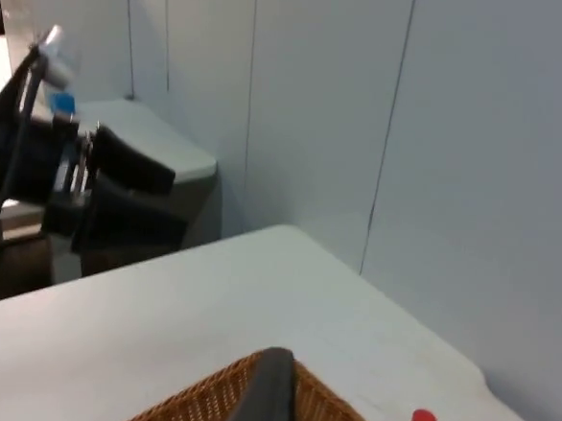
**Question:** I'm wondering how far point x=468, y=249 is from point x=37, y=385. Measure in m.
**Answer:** around 0.627 meters

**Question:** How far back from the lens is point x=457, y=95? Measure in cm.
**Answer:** around 83.3 centimeters

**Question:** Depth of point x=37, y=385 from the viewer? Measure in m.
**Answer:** around 0.760 meters

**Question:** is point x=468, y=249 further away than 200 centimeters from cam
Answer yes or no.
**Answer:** no

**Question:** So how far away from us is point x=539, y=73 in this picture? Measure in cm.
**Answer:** around 72.9 centimeters

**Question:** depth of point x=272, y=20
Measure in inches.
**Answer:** around 45.8 inches

